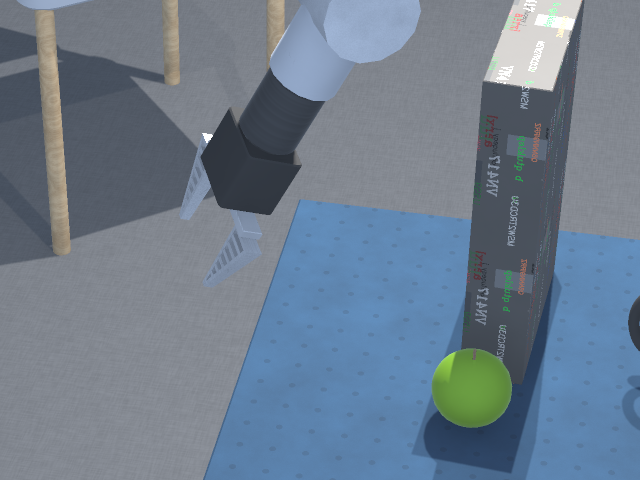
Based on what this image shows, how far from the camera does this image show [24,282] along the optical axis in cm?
290.0

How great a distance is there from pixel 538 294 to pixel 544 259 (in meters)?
0.032

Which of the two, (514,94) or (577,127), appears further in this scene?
(577,127)

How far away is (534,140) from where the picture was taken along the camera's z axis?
5.004 feet

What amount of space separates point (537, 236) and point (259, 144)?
421 mm

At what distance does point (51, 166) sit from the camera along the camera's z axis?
2863 millimetres

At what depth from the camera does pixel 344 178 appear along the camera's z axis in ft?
10.333

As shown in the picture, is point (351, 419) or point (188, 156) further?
point (188, 156)

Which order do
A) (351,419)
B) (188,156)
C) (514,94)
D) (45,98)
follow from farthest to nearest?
1. (188,156)
2. (45,98)
3. (351,419)
4. (514,94)

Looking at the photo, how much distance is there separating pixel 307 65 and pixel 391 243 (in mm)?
675

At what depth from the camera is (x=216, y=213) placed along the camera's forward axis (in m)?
3.060

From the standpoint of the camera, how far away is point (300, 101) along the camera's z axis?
120.0 centimetres

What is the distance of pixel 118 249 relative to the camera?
2.974 metres

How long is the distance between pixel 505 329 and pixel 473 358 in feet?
0.190

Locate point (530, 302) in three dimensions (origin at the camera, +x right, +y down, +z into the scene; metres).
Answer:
(0.180, 0.053, 1.617)

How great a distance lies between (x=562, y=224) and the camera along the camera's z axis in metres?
3.053

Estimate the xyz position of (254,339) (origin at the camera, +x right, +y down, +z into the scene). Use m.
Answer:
(-0.059, 0.090, 1.717)

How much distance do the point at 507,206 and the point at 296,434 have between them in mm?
264

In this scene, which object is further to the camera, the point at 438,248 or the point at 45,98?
the point at 45,98

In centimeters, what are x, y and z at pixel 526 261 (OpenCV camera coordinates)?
(17.4, 1.8, 159.4)

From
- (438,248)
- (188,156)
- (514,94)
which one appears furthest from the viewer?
(188,156)

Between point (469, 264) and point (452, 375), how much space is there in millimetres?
96

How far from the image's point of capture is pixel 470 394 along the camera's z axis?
1584 mm
